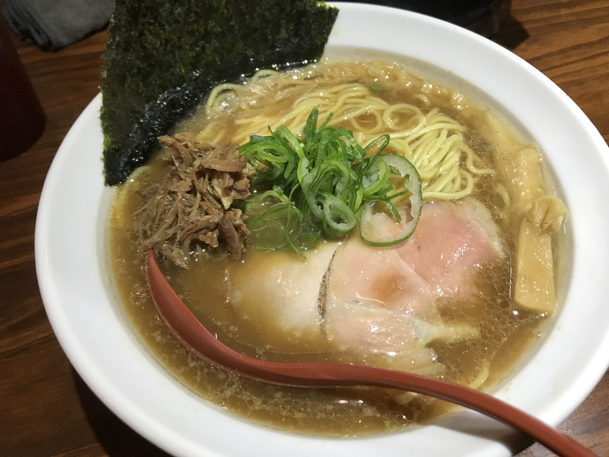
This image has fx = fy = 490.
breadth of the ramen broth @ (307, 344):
0.158 m
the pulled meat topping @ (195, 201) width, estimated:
0.041 m
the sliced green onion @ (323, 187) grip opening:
0.065 m
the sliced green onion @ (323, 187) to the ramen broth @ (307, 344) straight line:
0.059 m
